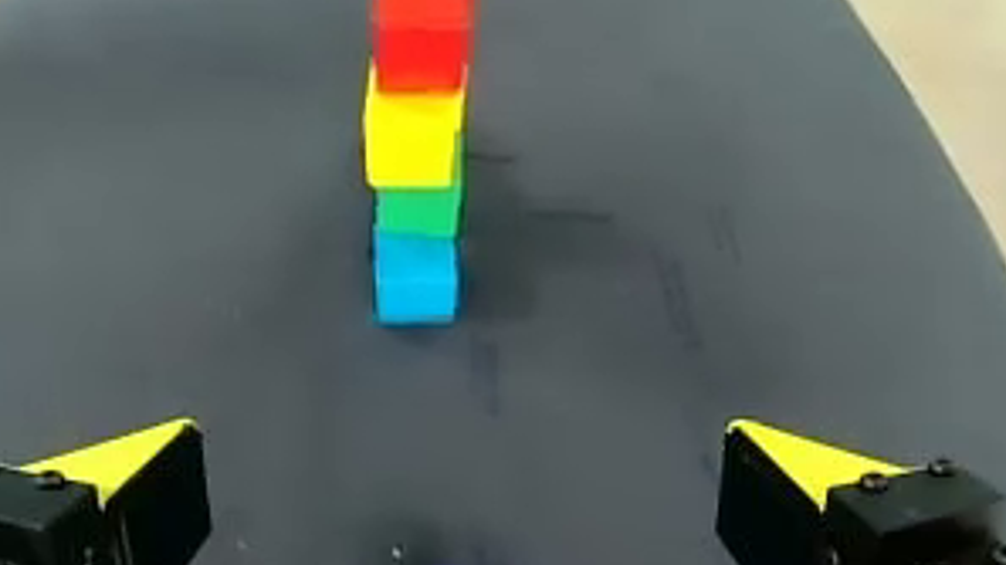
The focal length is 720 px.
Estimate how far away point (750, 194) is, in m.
0.353
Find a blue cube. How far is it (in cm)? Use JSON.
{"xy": [418, 265], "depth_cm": 26.5}
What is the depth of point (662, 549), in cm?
22.0
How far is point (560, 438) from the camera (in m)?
0.250
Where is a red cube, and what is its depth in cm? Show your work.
Pixel: (418, 18)
Endpoints: (374, 33), (469, 33)
Apparent span = 469 - 374 = 95 px
True span ≈ 3.0 cm
Distance from the camera = focal length * true span / apparent span = 720 * 3.0 / 95 = 22.7 cm
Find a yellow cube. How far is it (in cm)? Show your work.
Pixel: (411, 130)
Endpoints: (364, 126), (462, 126)
Apparent span = 462 - 364 = 98 px
True span ≈ 3.3 cm
Distance from the camera = focal length * true span / apparent span = 720 * 3.3 / 98 = 24.2 cm
